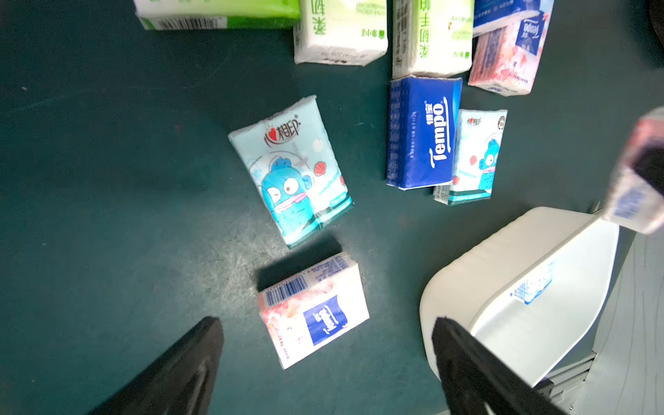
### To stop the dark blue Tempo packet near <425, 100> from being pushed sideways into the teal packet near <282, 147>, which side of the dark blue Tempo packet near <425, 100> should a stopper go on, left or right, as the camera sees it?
Left.

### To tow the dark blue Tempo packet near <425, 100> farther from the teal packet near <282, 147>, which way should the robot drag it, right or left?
Right.

